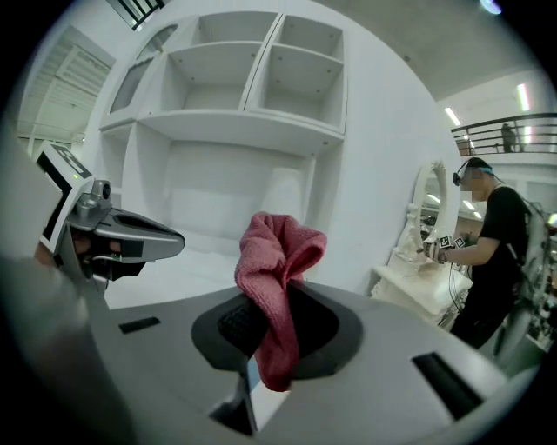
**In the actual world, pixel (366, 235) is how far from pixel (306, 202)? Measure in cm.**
37.4 centimetres

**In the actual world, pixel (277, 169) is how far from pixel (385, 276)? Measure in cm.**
78.9 centimetres

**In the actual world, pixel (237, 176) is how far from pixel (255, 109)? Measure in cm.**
30.6 centimetres

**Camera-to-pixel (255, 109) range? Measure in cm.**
26.8 centimetres

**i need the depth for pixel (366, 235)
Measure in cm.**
61.3 centimetres

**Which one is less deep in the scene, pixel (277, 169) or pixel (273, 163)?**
pixel (277, 169)

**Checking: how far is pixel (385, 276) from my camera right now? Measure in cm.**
58.7 centimetres

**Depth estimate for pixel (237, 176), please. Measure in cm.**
53.2 centimetres

